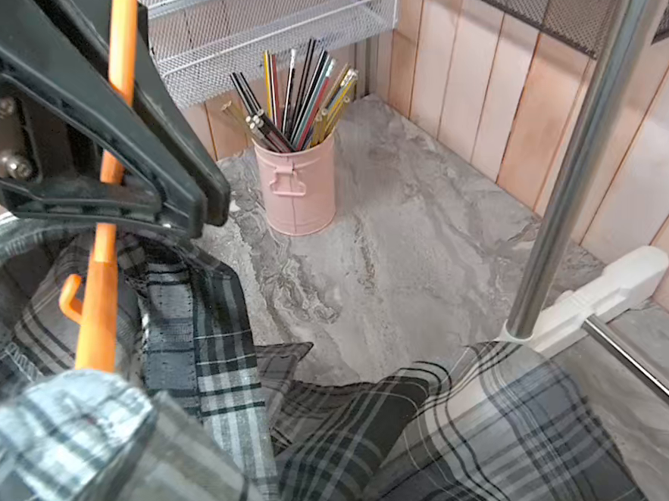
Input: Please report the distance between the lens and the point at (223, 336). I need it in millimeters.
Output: Roughly 190 millimeters.
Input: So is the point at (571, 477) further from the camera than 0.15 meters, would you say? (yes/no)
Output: Yes.
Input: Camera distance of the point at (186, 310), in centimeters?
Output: Roughly 19.6 centimeters.
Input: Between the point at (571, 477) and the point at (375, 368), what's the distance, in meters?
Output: Roughly 0.239 meters.
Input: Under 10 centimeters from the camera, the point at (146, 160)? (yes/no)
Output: No.
